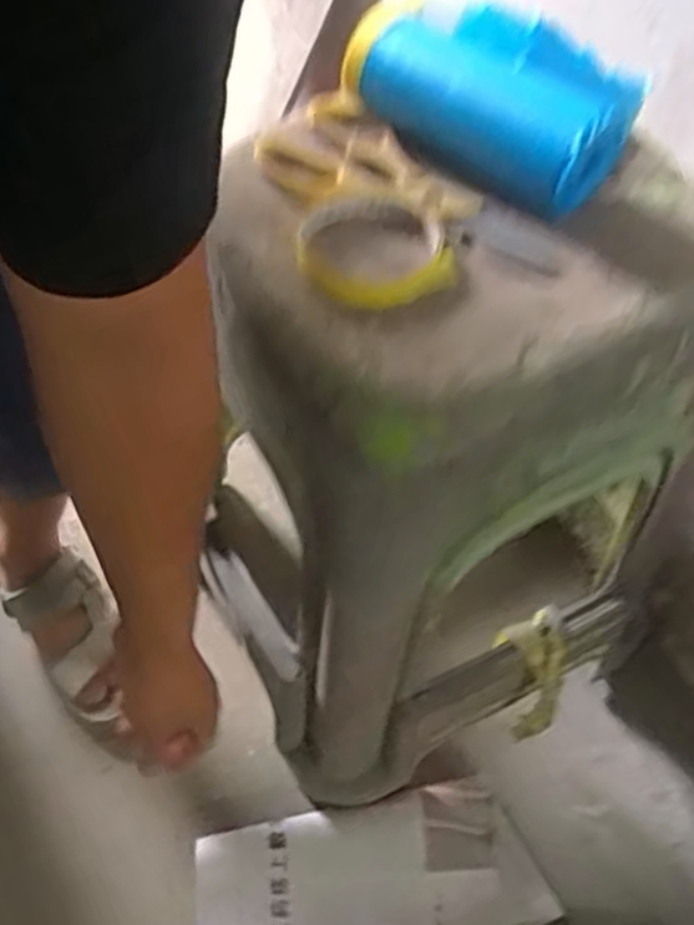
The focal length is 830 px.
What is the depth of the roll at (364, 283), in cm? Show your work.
Edge pixels: (296, 254), (453, 254)
Physical span across the view ≈ 9.3 cm
Span in the image = 453 - 296 = 157 px
Distance = focal length * physical span / span in the image = 830 * 9.3 / 157 = 49.2 cm
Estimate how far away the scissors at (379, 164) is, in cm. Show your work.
Edge pixels: (299, 106), (552, 276)
Physical span across the view ≈ 18.7 cm
Span in the image = sqrt((552 - 299)^2 + (276 - 106)^2) = 305 px
Distance = focal length * physical span / span in the image = 830 * 18.7 / 305 = 50.9 cm
